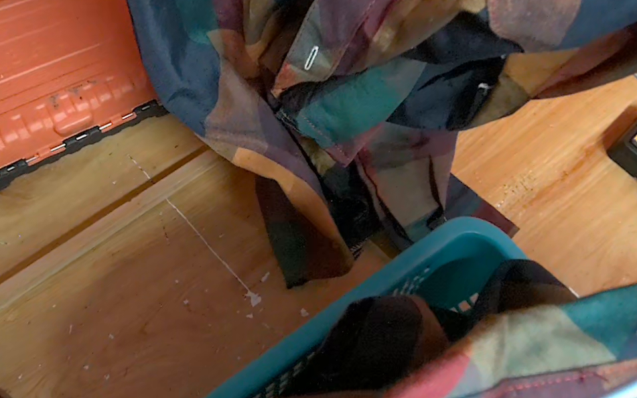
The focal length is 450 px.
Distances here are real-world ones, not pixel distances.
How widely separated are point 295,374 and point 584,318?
17.0 centimetres

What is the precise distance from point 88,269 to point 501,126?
0.452m

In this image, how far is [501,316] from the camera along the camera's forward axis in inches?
6.07

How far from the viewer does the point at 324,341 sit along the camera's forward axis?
280 mm

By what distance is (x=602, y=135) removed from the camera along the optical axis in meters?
0.571

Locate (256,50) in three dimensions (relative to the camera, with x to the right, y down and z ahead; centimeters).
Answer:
(-4.8, -10.6, 33.4)

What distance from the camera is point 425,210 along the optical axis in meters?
0.437

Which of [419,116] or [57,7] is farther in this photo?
[57,7]

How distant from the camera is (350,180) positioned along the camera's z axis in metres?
0.427

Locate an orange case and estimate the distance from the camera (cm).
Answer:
[7, 79], 35.1 cm

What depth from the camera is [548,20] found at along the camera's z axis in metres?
0.198

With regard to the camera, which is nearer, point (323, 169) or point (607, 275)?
point (323, 169)

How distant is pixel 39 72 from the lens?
1.184 feet

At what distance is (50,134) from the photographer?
1.158 ft

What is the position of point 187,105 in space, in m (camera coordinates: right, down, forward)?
(-0.094, -0.063, 0.307)

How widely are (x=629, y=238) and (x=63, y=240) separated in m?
0.548

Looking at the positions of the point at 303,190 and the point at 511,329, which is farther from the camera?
the point at 303,190

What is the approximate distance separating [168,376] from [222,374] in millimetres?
42
